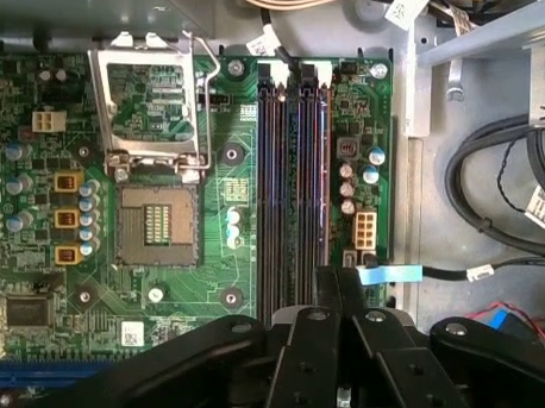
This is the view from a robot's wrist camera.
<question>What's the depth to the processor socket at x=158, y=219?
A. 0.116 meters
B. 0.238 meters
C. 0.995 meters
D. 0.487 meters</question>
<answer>B</answer>
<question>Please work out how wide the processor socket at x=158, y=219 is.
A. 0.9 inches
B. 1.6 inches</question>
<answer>B</answer>
